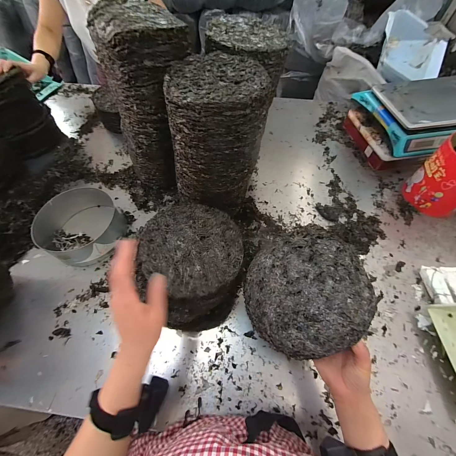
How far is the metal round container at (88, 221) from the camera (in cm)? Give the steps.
Opposite edges: (31, 227), (128, 227)
Actual size ≈ 26.9 cm
Size in pixels = 128 - 31 = 97 px
Focal length ≈ 220 px
Distance = focal length · actual size / size in pixels = 220 · 26.9 / 97 = 61.0 cm
